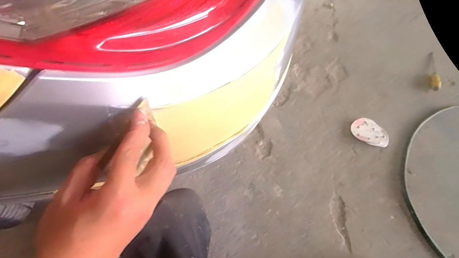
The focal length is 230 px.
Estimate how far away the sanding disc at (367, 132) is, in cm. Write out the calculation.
Edges: (351, 124), (388, 142)
Real span across the view ≈ 17.3 cm
Apparent span = √((388 - 351)² + (142 - 124)²) = 41 px
Depth = focal length × real span / apparent span = 230 × 17.3 / 41 = 97.0 cm
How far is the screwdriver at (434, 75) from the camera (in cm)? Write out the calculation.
Edges: (433, 52), (434, 90)
Real span across the view ≈ 18.3 cm
Apparent span = √((434 - 433)² + (90 - 52)²) = 38 px
Depth = focal length × real span / apparent span = 230 × 18.3 / 38 = 110.8 cm
